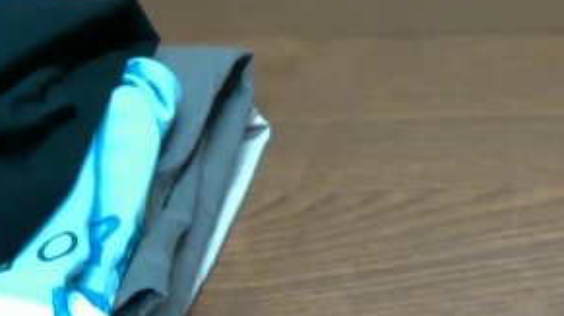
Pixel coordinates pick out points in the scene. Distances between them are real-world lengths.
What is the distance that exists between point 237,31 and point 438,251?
13.73 inches

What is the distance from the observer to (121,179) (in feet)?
1.005

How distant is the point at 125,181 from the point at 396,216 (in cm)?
15.9

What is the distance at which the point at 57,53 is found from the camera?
1.117 feet

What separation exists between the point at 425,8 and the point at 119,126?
14.11 inches

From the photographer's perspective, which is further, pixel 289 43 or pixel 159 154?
pixel 289 43

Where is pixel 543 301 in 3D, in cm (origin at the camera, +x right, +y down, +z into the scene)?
(13.5, 7.5, 30.8)

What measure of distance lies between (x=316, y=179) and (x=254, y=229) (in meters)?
0.060

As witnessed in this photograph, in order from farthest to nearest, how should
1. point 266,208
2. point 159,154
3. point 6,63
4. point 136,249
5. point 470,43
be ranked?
point 470,43, point 266,208, point 159,154, point 6,63, point 136,249

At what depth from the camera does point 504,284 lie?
0.322m

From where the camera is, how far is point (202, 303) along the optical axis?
0.341 m

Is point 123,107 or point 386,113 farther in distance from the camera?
point 386,113

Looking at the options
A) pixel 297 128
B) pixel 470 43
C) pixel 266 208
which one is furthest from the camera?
pixel 470 43

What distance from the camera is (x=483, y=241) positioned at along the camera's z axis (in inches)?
13.84

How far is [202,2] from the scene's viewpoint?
610mm

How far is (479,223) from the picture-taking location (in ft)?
1.197

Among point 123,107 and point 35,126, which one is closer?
point 35,126

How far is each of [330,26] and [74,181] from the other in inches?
14.52

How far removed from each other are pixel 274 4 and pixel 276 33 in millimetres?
30

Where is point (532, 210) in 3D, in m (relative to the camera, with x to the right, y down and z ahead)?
(0.154, 0.033, 0.369)

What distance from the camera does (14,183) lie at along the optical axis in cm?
27.5

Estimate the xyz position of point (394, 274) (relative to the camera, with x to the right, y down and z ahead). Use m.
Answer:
(0.062, 0.064, 0.340)

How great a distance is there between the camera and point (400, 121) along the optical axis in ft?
1.552
